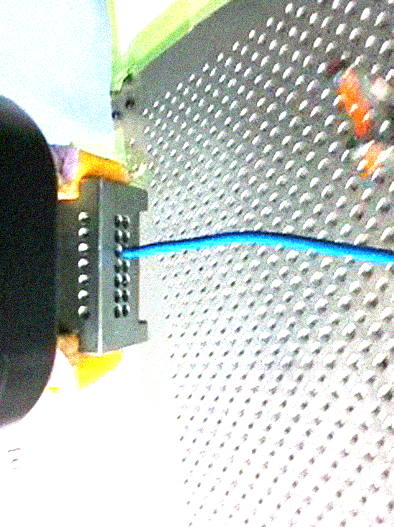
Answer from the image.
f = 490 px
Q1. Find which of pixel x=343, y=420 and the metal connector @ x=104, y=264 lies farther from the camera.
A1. I'd go with pixel x=343, y=420.

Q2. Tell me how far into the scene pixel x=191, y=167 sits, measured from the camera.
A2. About 47.3 centimeters.

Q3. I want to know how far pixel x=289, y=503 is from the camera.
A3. Maybe 38.3 centimeters.

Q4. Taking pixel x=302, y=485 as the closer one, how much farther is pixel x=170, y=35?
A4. Estimated 12.6 centimeters.

